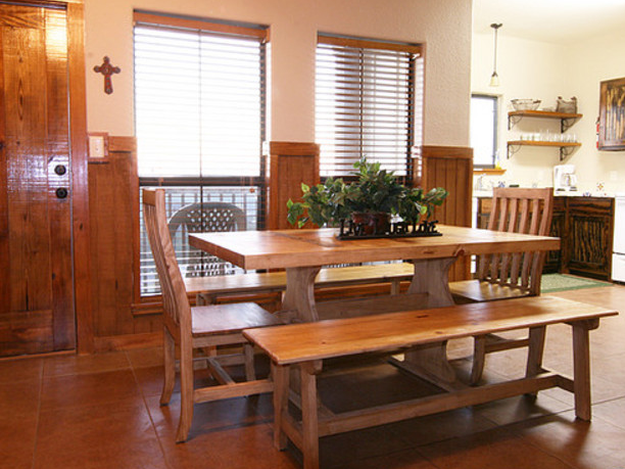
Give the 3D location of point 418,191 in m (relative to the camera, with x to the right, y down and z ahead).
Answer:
(0.49, -0.20, 2.61)

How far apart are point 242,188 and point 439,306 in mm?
1607

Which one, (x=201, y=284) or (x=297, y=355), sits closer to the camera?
(x=297, y=355)

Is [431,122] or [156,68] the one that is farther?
[431,122]

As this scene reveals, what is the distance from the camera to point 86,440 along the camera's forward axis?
7.32 ft

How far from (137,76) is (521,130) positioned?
4.96 metres

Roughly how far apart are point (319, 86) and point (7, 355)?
8.39 ft

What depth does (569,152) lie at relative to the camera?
7.07 meters

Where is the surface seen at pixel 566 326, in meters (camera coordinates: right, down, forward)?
(1.81, 0.65, 4.00)

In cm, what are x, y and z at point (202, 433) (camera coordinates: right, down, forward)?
(-45, 81, 230)

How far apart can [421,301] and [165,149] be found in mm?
1831

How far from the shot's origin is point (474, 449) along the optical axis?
2155 millimetres

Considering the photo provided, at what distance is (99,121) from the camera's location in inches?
129

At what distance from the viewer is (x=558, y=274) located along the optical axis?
622 centimetres

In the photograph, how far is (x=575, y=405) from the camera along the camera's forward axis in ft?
8.06

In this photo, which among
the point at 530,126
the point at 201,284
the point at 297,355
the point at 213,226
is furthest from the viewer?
the point at 530,126

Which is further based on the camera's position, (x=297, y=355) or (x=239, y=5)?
(x=239, y=5)

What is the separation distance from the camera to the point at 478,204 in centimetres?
592

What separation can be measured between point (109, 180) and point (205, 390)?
1.62 meters

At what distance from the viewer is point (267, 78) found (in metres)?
3.70

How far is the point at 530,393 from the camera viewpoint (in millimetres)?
2602

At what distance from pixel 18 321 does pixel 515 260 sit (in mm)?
2833

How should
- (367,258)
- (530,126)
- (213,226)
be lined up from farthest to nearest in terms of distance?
(530,126) → (213,226) → (367,258)
